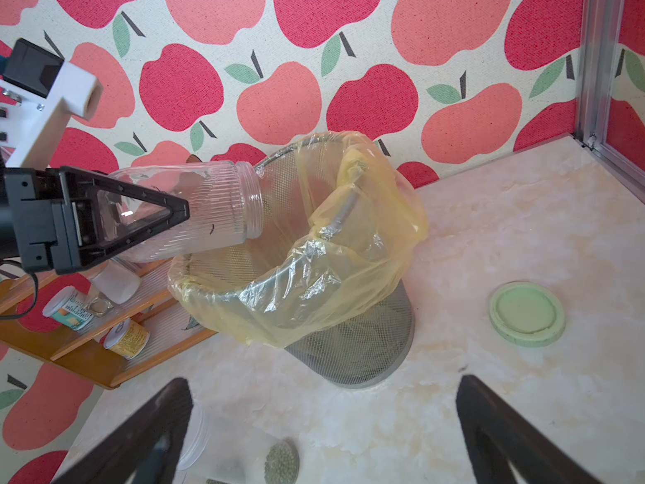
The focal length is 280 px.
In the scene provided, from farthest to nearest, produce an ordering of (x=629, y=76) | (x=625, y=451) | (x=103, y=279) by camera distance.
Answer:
(x=103, y=279), (x=629, y=76), (x=625, y=451)

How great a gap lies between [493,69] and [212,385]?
76.7 cm

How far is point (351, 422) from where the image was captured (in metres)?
0.39

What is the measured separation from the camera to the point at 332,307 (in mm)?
241

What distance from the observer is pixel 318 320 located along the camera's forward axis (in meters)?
0.25

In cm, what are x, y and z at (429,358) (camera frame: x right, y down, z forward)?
(14.7, 14.9, 38.8)

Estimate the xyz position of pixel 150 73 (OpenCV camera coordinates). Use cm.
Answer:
(-35.0, -31.9, 55.4)

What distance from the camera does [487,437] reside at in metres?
0.08

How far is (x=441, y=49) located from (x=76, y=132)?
814 mm

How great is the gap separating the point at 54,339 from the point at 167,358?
9.10 inches

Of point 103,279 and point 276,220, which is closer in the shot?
point 276,220

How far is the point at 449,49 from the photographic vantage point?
0.49 metres

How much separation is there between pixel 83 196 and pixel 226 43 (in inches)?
18.32

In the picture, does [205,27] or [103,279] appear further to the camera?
[103,279]

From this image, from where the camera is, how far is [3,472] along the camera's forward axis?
574 mm

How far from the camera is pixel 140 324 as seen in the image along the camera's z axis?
78.3 centimetres

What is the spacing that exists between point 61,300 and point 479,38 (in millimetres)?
956

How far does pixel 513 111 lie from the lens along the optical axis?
54.8 centimetres

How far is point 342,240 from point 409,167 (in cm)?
48.2

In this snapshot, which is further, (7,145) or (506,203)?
(506,203)

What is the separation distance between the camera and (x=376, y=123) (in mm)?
586

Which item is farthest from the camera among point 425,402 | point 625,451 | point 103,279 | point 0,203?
point 103,279

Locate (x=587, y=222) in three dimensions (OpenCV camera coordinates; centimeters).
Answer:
(38.1, -2.7, 40.3)
